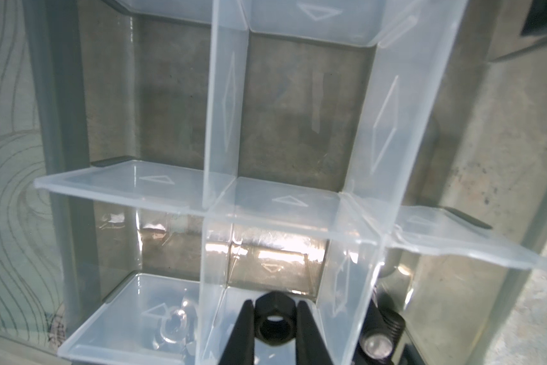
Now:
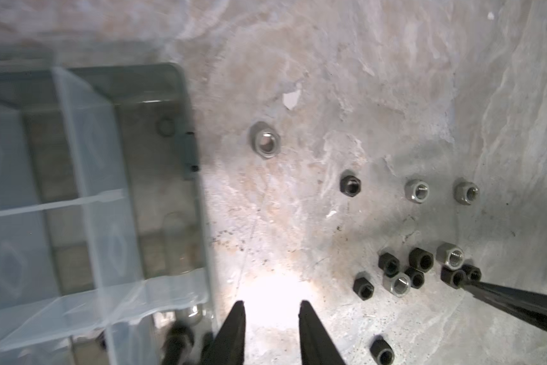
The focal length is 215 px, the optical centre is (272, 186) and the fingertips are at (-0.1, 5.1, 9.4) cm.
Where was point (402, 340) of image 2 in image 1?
out of view
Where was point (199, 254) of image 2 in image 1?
[431, 186]
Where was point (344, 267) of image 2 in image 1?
out of view
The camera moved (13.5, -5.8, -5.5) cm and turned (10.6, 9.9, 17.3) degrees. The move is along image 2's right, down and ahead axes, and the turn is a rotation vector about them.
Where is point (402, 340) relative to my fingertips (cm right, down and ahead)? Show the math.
Match in image 1: out of view, so can't triangulate
Depth by eye: about 24.2 cm
Right of the camera: about 14.7 cm
Down from the camera: about 16.2 cm
From the fingertips = (right, down, depth) - fingertips = (14.7, 16.2, 24.2) - (-0.1, 5.1, 9.4) = (14.8, 11.1, 14.8) cm
Between the fingers? no
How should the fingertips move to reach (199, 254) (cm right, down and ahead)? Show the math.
Match in image 1: (431, 186)
Lens distortion: small
Without the rotation = (431, 186) rotated by (-10.6, -9.9, -17.3) degrees = (379, 186)
Shift in x = 379 - 199 = 180 px
Pixels from centre = 379 - 272 = 107 px
Depth = (focal length * move right - pixels from centre * move ahead) / shift = (215 * 13.5 - 107 * (-5.5)) / 180 = (2902.5 - (-588.5)) / 180 = 3491 / 180 = 19.4 cm
Right of the camera: about -6.5 cm
Down from the camera: about 5.7 cm
From the fingertips = (right, down, depth) - fingertips = (-6.5, 5.7, 19.4) - (-0.1, 5.1, 9.4) = (-6.4, 0.6, 10.0) cm
Between the fingers? no
